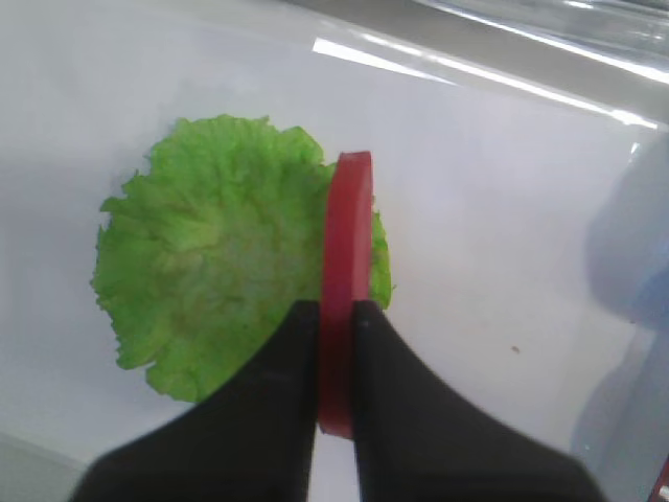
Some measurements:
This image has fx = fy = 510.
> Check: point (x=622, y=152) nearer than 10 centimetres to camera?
no
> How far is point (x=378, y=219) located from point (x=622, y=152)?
about 10.3 centimetres
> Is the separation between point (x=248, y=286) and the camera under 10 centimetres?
no
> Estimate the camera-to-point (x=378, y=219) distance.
about 22.0 centimetres
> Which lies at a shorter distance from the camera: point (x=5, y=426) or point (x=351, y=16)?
point (x=351, y=16)
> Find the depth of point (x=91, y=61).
about 22.7 centimetres
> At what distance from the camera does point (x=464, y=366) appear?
about 22.7 centimetres
